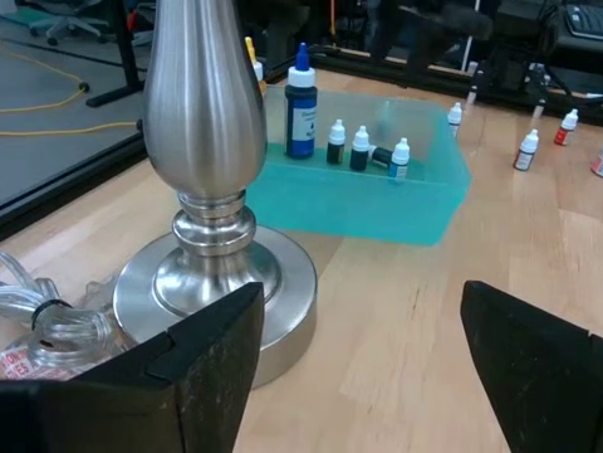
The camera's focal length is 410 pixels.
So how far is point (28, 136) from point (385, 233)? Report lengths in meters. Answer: approx 2.554 meters
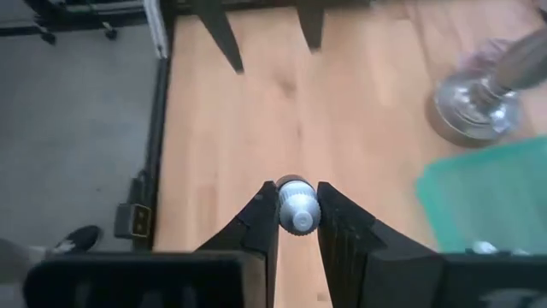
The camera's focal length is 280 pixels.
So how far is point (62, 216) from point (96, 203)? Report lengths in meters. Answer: approx 0.159 meters
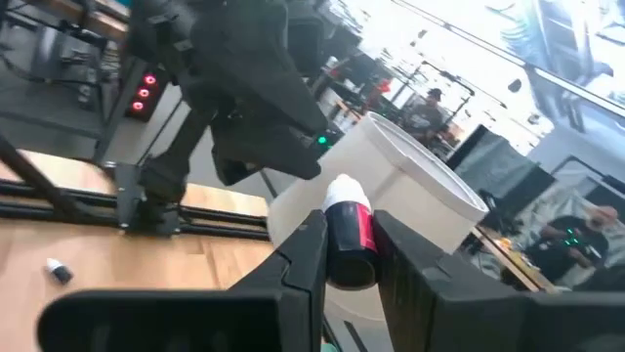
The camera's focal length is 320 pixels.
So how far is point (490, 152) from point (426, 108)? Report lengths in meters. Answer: approx 0.946 meters
